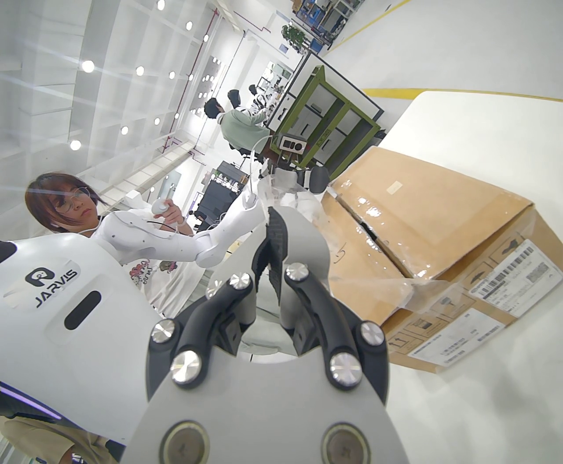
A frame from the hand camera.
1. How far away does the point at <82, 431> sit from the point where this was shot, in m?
0.303 m.
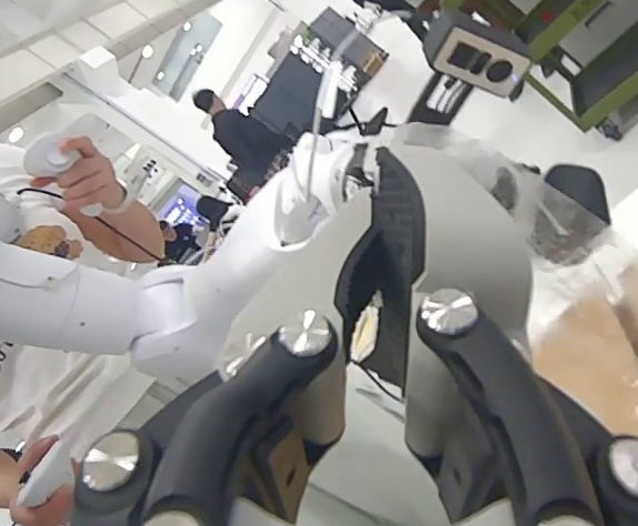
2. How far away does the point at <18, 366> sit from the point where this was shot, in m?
0.766 m.
